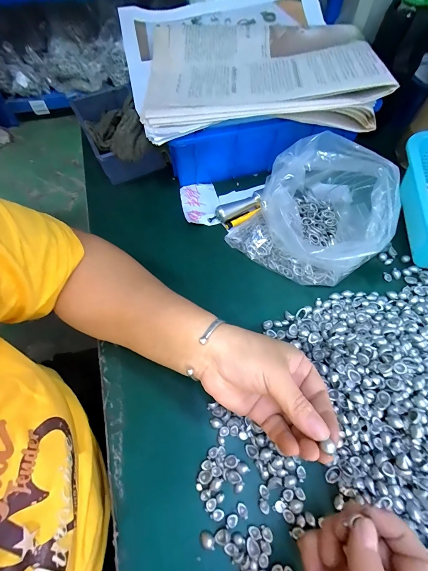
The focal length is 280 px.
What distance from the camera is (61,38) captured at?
1.746 metres

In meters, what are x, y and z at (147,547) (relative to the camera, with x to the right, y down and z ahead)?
(-0.054, 0.212, 0.222)

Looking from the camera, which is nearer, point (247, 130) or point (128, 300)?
point (128, 300)

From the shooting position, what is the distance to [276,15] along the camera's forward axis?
0.396 meters

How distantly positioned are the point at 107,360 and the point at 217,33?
45.0cm

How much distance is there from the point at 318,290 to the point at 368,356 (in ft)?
0.311

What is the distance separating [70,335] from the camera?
42.7 centimetres

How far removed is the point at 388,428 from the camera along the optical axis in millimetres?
244

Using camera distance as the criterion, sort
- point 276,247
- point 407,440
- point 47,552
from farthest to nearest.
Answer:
1. point 276,247
2. point 407,440
3. point 47,552

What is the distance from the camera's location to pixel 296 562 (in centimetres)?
21.8

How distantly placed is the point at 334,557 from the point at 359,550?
2.5cm

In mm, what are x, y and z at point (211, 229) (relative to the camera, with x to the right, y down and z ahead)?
(-4, -76, 371)

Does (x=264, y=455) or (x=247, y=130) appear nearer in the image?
(x=264, y=455)

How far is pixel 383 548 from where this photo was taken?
18.3 cm

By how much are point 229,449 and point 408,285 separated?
10.86 inches

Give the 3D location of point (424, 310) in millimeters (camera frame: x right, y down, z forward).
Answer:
(235, 28, 308)

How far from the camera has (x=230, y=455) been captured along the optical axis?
0.250 meters

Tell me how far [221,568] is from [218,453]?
0.254 feet

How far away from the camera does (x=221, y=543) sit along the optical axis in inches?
8.73

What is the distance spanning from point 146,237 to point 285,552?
34.2 cm

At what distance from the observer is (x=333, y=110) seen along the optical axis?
1.027ft

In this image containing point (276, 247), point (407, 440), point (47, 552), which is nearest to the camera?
point (47, 552)

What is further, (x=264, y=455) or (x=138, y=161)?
(x=138, y=161)
